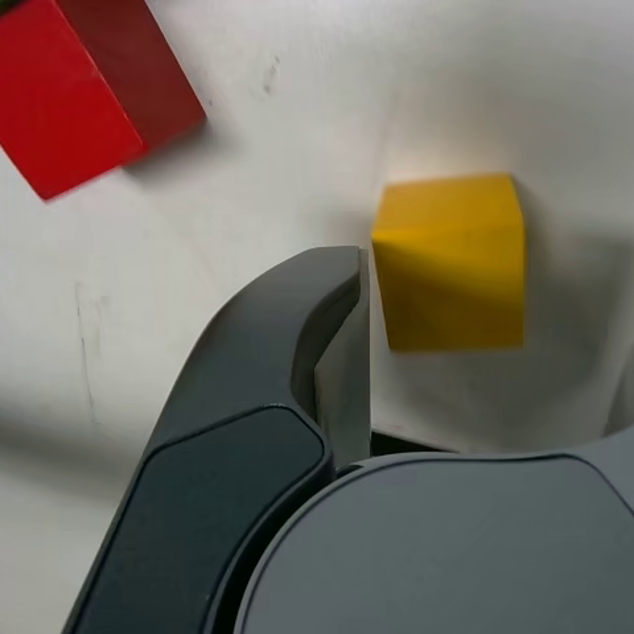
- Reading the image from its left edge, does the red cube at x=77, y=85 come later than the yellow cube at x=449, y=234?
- no
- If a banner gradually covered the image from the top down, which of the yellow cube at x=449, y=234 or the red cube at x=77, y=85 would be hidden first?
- the red cube
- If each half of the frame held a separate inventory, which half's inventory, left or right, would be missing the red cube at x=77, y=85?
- right
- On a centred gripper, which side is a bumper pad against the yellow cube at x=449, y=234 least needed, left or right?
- left
